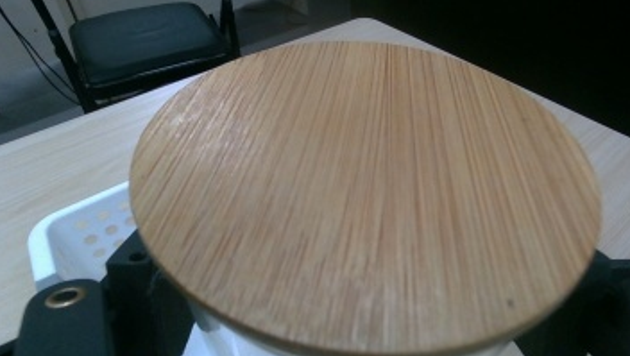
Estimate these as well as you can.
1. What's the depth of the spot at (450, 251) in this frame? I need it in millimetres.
around 62 mm
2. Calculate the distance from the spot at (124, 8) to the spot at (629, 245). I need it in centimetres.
around 159.0 cm
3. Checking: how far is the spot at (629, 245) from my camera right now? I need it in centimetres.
around 32.0 cm
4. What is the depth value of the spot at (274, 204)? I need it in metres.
around 0.067 m
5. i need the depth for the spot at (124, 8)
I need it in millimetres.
around 1399 mm
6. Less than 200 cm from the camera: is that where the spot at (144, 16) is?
yes
